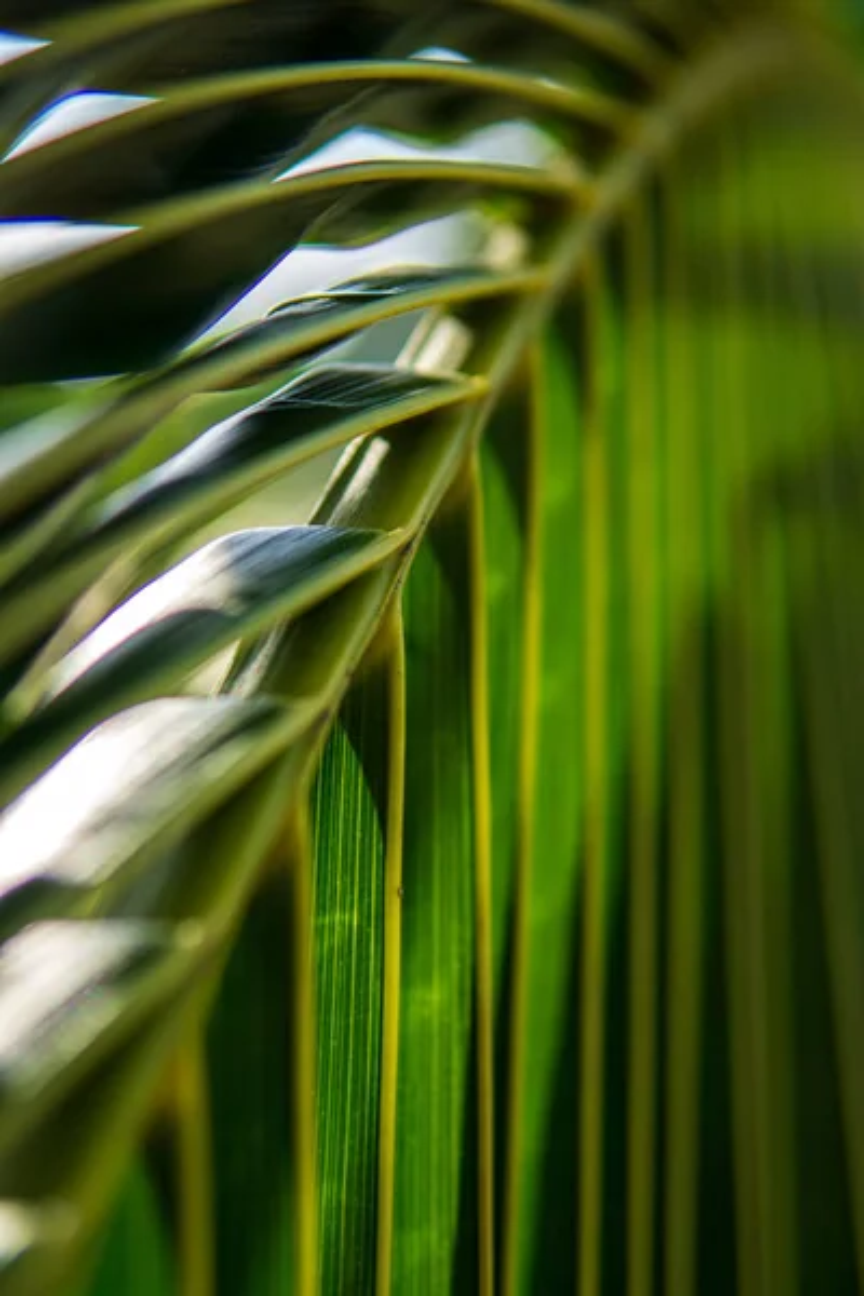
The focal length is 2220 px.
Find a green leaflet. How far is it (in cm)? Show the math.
Position in the image: (437, 940)
Edges: (437, 1290), (456, 506)
Span in the image = sqrt((456 - 437)^2 + (1290 - 506)^2) = 784 px
Physical span ≈ 32.0 cm
Depth = focal length * physical span / span in the image = 2220 * 32.0 / 784 = 90.6 cm
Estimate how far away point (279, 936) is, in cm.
78.5
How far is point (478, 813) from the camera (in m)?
0.923
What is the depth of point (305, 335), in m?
0.825
